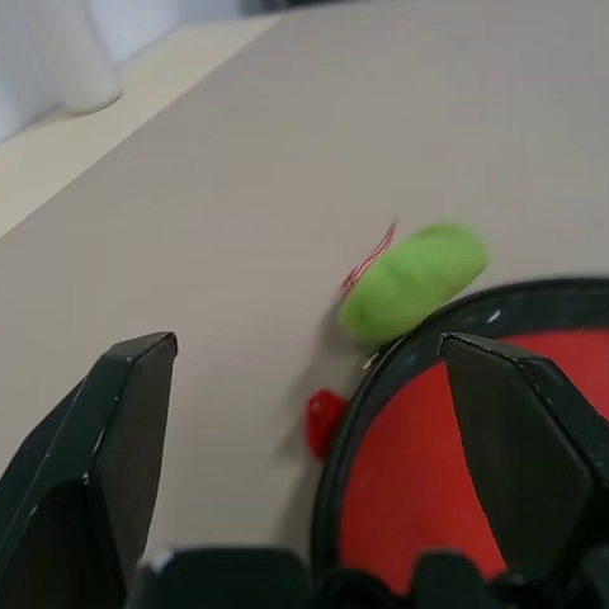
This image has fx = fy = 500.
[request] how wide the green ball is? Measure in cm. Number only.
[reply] 2.8
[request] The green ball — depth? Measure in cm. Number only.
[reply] 18.1
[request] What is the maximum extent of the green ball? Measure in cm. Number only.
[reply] 6.4
